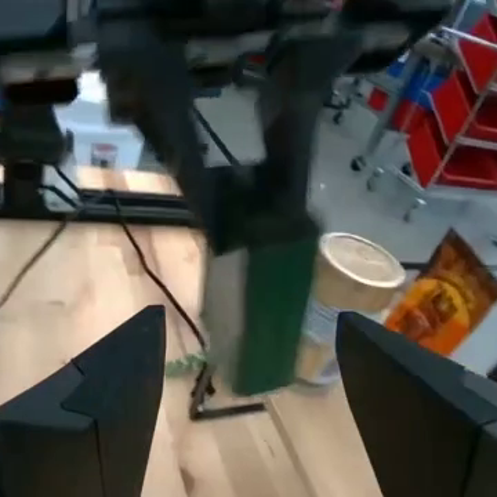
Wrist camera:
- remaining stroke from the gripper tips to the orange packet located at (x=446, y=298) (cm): 20.7
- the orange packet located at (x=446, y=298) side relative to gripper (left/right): right
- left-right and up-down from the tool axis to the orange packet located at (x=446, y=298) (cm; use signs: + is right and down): 16.7, 9.7
